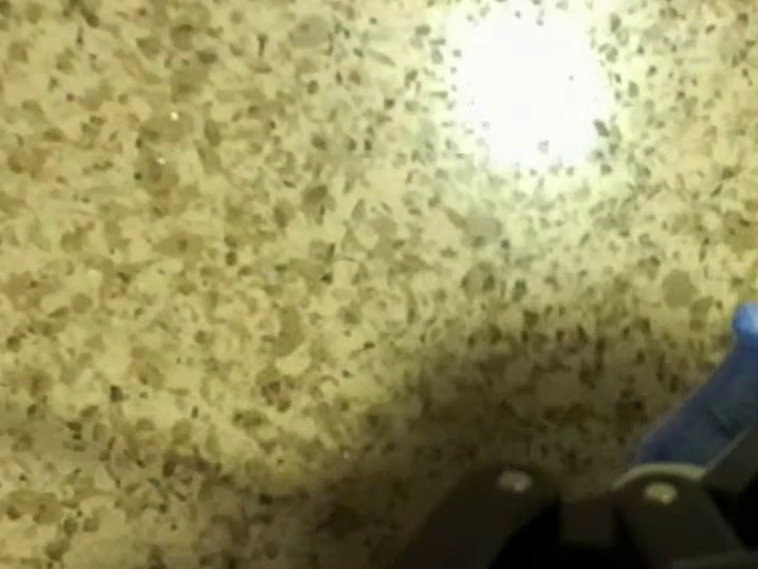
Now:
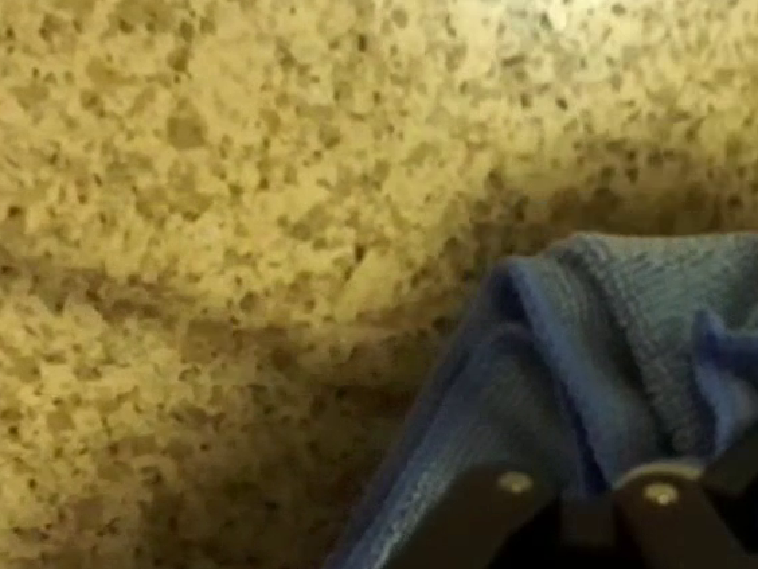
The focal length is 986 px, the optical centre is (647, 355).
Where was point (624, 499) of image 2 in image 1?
on the gripper
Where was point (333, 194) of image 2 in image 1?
out of view
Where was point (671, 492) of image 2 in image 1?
on the gripper
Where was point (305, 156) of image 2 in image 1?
out of view
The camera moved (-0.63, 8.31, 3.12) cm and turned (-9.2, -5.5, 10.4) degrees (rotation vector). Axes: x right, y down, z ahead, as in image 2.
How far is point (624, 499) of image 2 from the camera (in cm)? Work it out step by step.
Same point in image 1: it moves with the camera, so can't triangulate
Depth ≈ 12.0 cm
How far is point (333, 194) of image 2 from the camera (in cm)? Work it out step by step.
Same point in image 1: out of view, so can't triangulate
Depth ≈ 19.5 cm
